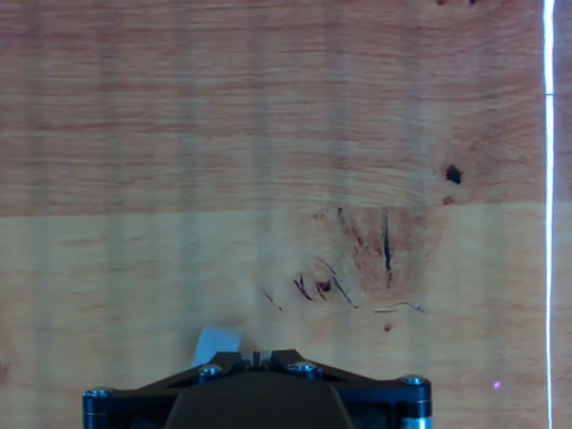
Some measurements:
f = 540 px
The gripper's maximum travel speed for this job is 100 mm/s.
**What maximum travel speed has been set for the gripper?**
100 mm/s

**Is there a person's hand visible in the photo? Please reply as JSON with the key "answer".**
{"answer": "no"}

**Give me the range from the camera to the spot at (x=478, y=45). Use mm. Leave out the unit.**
292

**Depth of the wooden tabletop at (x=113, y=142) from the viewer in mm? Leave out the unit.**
286

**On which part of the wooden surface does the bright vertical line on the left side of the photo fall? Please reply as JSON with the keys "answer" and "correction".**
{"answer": null, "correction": "The bright vertical line is on the right side of the photo, not the left, and it runs across the wooden surface from top to bottom."}

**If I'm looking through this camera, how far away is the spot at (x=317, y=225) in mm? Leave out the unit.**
289

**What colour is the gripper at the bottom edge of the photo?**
The gripper is black.

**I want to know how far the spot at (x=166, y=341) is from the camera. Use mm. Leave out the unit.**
285

